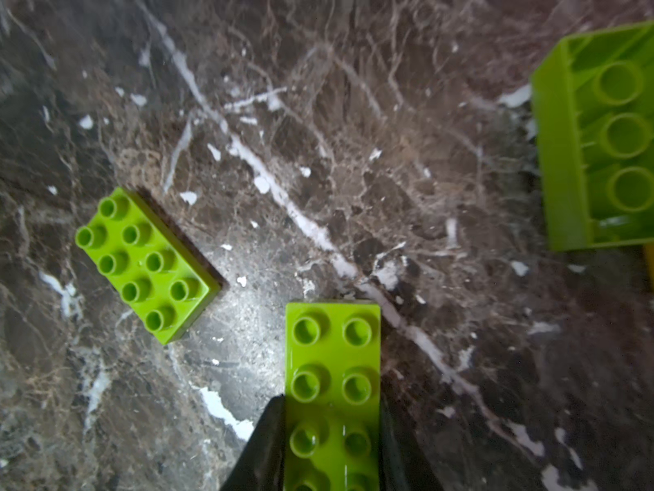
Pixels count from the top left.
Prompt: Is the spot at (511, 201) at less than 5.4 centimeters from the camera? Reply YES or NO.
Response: NO

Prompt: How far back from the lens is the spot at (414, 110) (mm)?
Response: 117 millimeters

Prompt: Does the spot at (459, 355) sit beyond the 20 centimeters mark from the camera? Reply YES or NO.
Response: NO

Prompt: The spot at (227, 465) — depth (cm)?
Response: 11.8 centimeters

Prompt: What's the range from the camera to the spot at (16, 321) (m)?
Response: 0.140 meters

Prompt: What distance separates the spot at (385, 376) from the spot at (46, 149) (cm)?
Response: 19.7 centimeters

